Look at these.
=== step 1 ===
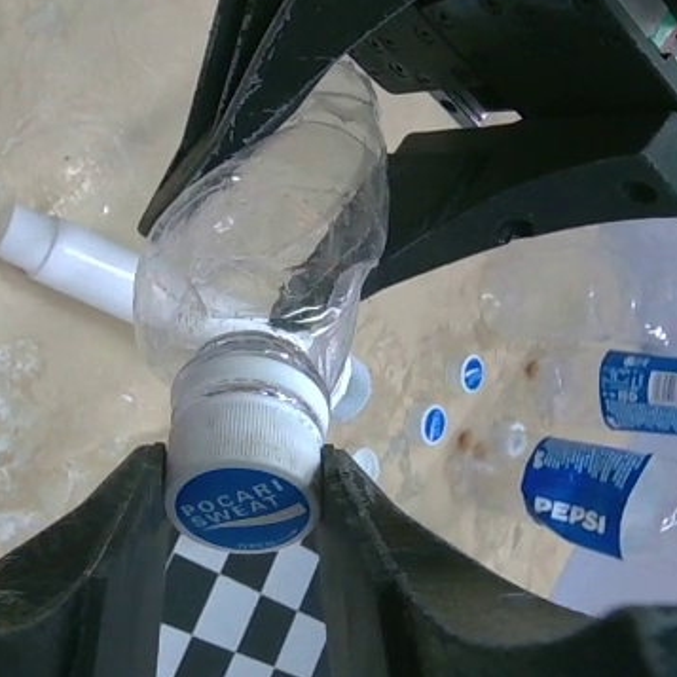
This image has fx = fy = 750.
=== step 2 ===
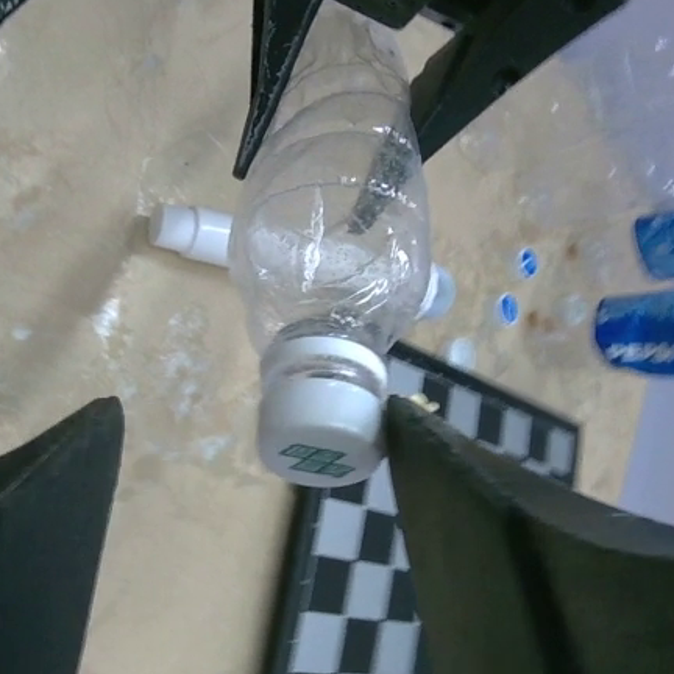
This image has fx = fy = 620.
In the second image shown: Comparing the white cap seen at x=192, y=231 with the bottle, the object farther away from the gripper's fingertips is the white cap.
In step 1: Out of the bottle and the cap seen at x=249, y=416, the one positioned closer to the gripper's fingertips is the cap.
